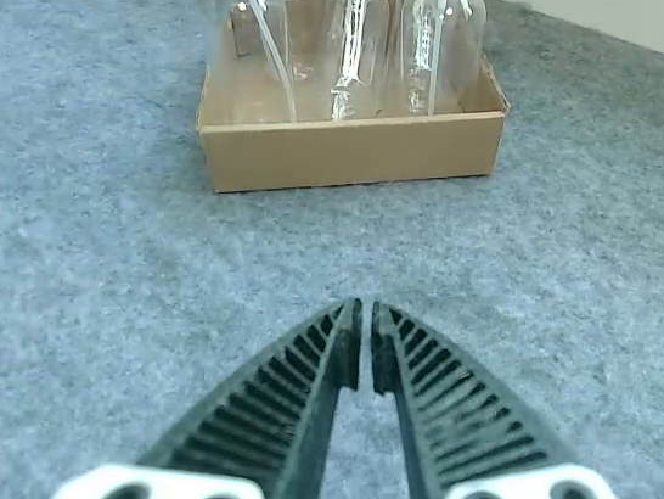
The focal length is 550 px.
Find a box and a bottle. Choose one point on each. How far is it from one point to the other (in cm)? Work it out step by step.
Box: at (249, 157), depth ≈ 27.0 cm
Bottle: at (444, 11), depth ≈ 26.7 cm
Offset across the image ≈ 11.9 cm
Depth offset = 27.0 - 26.7 = 0.3 cm
Straight-line distance = sqrt(offset across the image^2 + depth offset^2) = sqrt(11.9^2 + 0.3^2) = 11.9 cm
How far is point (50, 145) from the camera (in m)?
0.309
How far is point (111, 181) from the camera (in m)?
0.289
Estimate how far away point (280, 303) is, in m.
0.239
